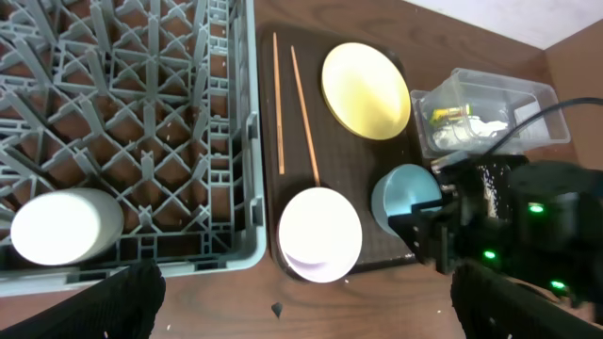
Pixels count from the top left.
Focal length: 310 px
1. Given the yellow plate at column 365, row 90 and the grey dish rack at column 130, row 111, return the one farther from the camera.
The yellow plate.
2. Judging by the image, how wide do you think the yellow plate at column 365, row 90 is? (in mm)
185mm.
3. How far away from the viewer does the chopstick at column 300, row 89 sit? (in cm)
49.1cm.
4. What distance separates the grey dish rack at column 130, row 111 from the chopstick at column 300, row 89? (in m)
0.245m.
